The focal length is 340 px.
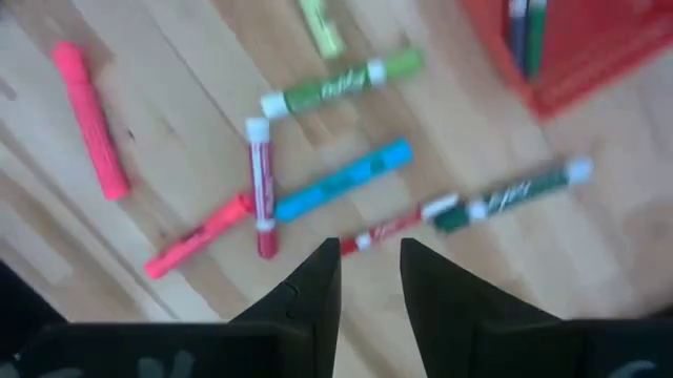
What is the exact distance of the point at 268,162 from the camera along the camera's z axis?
27.3 cm

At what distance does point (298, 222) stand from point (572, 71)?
0.762ft

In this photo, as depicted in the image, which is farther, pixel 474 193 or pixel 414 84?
pixel 474 193

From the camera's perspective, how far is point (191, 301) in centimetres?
33.1

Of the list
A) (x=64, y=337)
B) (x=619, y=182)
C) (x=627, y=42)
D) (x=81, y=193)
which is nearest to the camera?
(x=64, y=337)

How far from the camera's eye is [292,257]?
309 millimetres

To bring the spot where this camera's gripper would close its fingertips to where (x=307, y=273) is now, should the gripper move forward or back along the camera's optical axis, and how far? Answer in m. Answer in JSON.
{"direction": "back", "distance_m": 0.030}

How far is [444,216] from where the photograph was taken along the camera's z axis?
0.906ft

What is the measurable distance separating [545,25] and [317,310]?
26.9 cm

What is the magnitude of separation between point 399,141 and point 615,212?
0.629 feet

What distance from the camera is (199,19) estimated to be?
9.89 inches

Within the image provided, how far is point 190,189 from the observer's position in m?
0.294

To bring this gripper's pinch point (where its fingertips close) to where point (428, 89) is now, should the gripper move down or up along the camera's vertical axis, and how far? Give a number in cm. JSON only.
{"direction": "up", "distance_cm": 9.5}

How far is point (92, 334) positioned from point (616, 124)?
13.11 inches

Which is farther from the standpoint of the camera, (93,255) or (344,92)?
(93,255)

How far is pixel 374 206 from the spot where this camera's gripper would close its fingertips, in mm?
181

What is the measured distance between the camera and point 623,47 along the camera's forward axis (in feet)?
0.698

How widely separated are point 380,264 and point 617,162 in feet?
0.679

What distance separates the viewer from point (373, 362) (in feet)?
1.116

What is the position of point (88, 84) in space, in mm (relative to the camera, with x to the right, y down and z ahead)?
(-193, -83, 262)

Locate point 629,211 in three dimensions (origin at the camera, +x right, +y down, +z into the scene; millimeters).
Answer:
(240, 17, 278)

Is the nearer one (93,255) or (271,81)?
(271,81)

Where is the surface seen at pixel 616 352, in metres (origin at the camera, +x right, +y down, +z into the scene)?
(0.030, 0.017, 0.036)

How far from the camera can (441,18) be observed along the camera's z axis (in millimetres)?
242

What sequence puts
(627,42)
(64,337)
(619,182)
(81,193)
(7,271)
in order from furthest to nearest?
(7,271)
(81,193)
(619,182)
(627,42)
(64,337)

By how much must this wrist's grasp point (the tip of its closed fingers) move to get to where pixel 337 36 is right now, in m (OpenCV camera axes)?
(-0.011, -0.126, 0.127)

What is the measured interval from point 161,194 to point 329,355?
0.269 m
